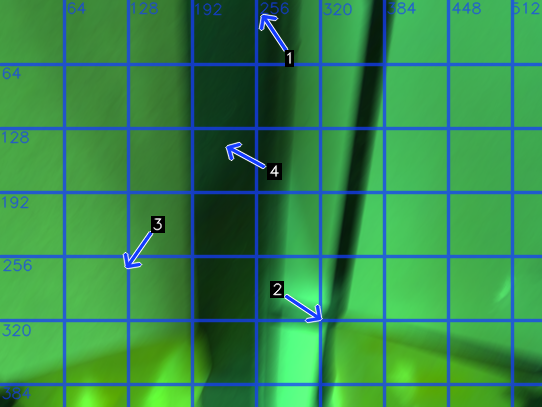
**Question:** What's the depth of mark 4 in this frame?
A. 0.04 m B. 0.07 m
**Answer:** B

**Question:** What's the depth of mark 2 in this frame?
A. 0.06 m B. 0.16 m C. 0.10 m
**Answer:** C

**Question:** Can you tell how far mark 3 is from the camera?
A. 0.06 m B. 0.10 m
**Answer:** B

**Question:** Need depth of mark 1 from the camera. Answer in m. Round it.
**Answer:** 0.06 m.

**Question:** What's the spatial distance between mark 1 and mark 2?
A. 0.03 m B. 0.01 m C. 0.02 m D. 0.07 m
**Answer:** D

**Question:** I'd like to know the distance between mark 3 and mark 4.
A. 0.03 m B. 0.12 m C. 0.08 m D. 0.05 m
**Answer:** D

